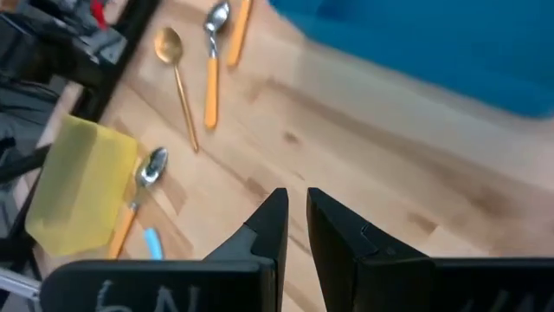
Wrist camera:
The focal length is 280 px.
Input: Is the spot at pixel column 83, row 200 less than 6.2 in out from the lens? Reply YES or NO.
Output: NO
Input: How far is the spot at pixel column 83, row 200 from the spot at pixel column 202, row 161 in inches? Round it. Reply in plain English.
Output: The distance is about 7 in.
Input: Give the depth of the spot at pixel column 421, row 46 relative to the camera. (in inches) Round it. Reply in plain English.
Output: 10 in, roughly.
Input: Tell me the distance from the viewpoint to the spot at pixel column 331, row 85. (in inches) Round it. Reply in plain English.
Output: Approximately 11 in.
Input: Between the spot at pixel column 487, row 198 and the spot at pixel column 202, row 161, which is further from where the shot was taken? Reply in plain English.
Output: That's the spot at pixel column 202, row 161.
Input: Depth estimate for the spot at pixel column 120, row 135, please. (in inches) Round it. Reply in plain English.
Output: Approximately 16 in.
Input: How far would I have to move to get from the spot at pixel column 120, row 135 to the spot at pixel column 331, row 85 in a straight line in inches? Round it. Reply in plain English.
Output: Somewhere around 12 in.
